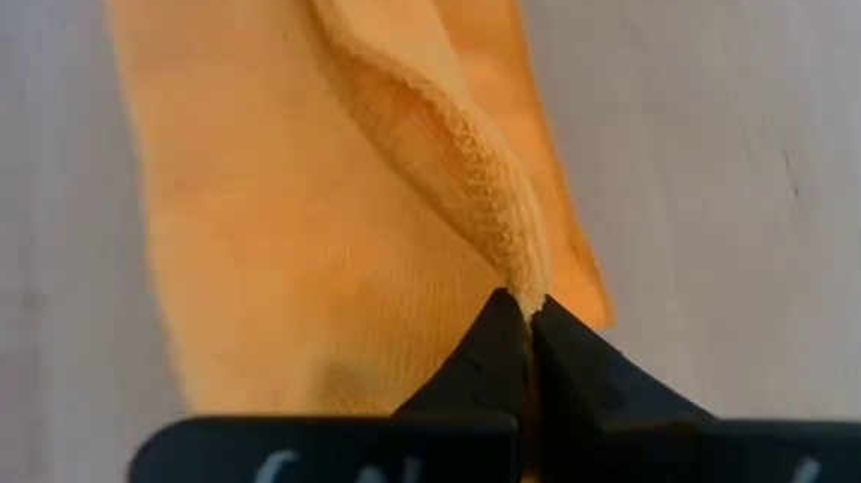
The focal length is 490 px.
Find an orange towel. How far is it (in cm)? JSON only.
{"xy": [356, 195], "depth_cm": 16.6}
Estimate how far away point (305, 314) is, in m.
0.160
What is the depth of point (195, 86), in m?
0.173
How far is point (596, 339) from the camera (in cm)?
8.1
